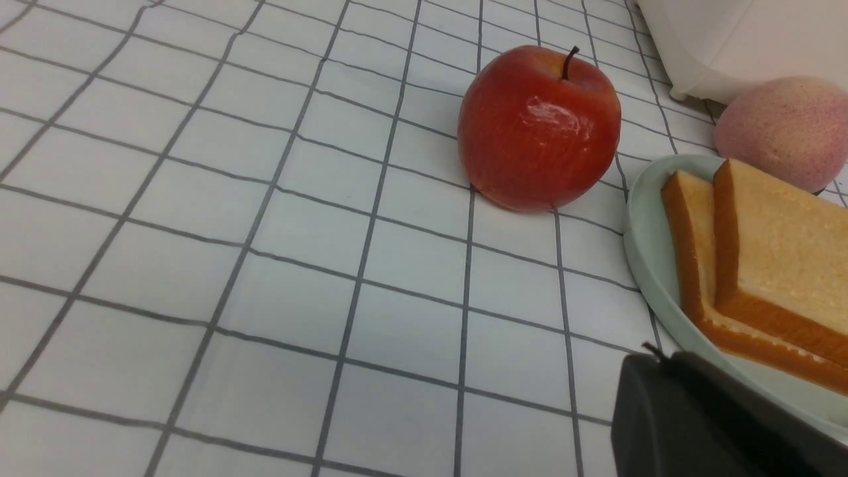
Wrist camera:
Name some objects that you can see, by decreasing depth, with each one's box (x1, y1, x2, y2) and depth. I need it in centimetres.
1. white plastic container: [637, 0, 848, 104]; 40.4 cm
2. pink peach: [714, 76, 848, 192]; 36.7 cm
3. bread slice: [661, 171, 848, 395]; 33.5 cm
4. light green plate: [624, 154, 848, 445]; 31.6 cm
5. bread slice: [714, 160, 848, 366]; 29.8 cm
6. red apple: [458, 46, 621, 212]; 25.9 cm

